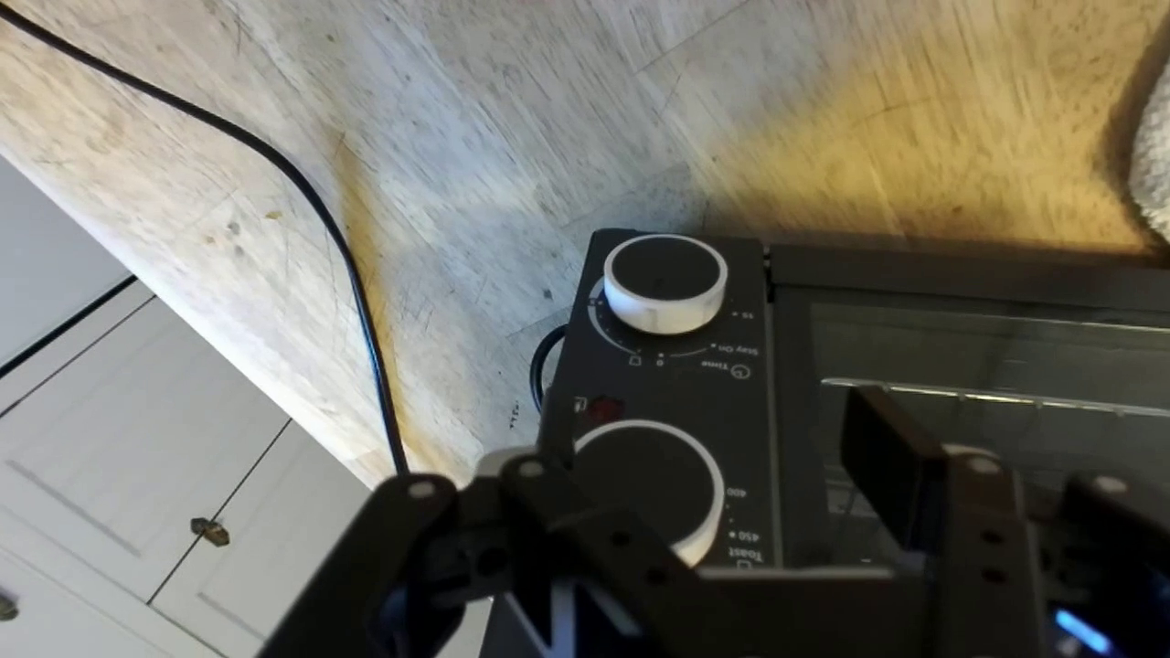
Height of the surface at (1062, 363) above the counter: 7.2 cm.
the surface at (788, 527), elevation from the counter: 14.8 cm.
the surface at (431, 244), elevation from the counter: 0.0 cm.
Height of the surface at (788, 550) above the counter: 15.5 cm.
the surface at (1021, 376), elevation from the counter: 7.6 cm.
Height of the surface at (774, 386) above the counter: 10.0 cm.
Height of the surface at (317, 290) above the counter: 0.0 cm.
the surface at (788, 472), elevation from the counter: 13.1 cm.
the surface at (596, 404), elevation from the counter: 12.1 cm.
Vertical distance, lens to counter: 27.2 cm.
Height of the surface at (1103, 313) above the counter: 5.6 cm.
